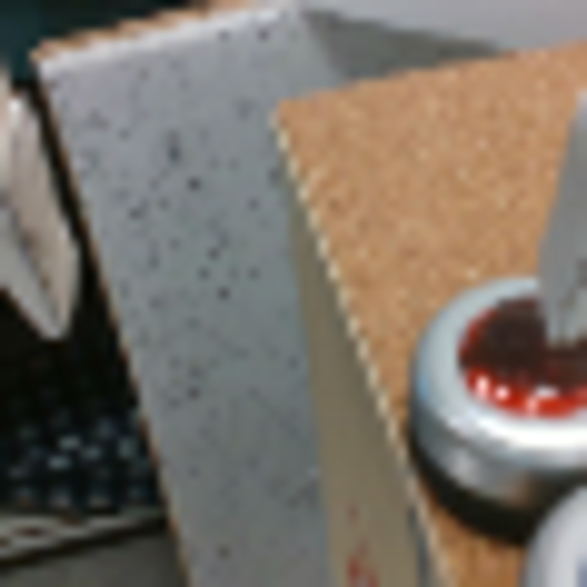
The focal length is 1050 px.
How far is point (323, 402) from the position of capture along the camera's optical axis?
504 mm

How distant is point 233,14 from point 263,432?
57.7 cm

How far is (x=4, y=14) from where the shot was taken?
1303 millimetres

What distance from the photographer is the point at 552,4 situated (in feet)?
2.882

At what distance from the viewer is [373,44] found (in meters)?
1.123

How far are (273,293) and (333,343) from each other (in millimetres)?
863

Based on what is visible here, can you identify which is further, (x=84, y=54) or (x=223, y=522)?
(x=223, y=522)

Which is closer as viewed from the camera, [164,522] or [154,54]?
[154,54]

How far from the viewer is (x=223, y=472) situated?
1.418m

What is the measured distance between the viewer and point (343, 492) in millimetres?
494

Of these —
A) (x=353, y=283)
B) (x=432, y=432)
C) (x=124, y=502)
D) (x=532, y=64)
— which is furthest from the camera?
(x=124, y=502)

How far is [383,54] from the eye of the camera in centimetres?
113.4

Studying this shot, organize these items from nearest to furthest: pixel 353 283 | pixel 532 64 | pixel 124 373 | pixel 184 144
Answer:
pixel 353 283, pixel 532 64, pixel 184 144, pixel 124 373

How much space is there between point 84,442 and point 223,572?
399 mm

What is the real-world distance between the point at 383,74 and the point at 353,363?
83.1 cm

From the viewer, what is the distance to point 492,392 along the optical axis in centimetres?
26.7

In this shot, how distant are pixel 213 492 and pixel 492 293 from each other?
1184mm

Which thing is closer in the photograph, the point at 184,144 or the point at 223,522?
the point at 184,144

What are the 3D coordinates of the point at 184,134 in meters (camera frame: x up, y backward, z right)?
(0.170, -1.113, -0.116)

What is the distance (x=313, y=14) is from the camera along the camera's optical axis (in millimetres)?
1079

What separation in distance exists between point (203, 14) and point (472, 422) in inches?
34.44

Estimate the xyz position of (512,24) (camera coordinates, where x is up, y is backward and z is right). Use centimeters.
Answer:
(23.8, -91.7, 19.3)

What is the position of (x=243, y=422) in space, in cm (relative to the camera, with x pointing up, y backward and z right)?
(-17.0, -137.7, -6.5)
